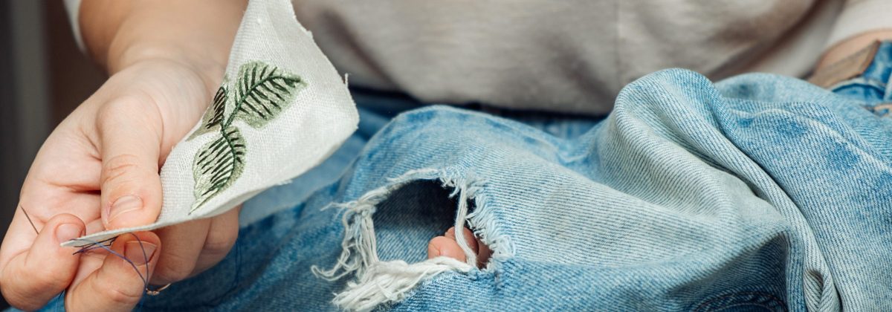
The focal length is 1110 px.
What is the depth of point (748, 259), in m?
0.435
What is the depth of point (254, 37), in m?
0.474
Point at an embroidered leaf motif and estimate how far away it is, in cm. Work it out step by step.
Position in the image: (242, 106)
Edge pixels: (189, 211), (275, 67)
Size in pixels = sqrt((275 - 189)^2 + (211 - 67)^2) = 168 px
Physical size ≈ 7.0 cm
Depth = focal length * physical size / size in pixels = 1110 * 7.0 / 168 = 46.2 cm
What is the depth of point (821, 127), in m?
0.450
